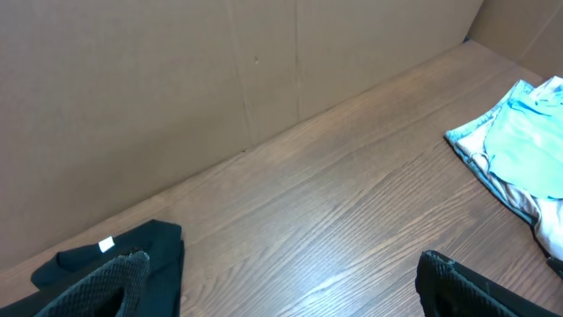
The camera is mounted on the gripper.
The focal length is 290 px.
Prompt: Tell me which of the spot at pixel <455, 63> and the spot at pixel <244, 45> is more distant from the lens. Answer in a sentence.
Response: When the spot at pixel <455, 63> and the spot at pixel <244, 45> are compared by camera distance, the farther is the spot at pixel <455, 63>.

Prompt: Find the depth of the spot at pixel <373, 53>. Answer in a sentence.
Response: The camera's distance to the spot at pixel <373, 53> comes out to 30.1 inches.

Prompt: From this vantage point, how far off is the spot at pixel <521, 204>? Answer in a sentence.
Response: The camera is separated from the spot at pixel <521, 204> by 23.4 inches.

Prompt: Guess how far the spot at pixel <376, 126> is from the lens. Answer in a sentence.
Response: In camera coordinates, the spot at pixel <376, 126> has a depth of 30.8 inches.

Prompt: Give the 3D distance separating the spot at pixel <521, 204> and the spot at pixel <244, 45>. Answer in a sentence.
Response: The distance separating the spot at pixel <521, 204> and the spot at pixel <244, 45> is roughly 25.9 inches.

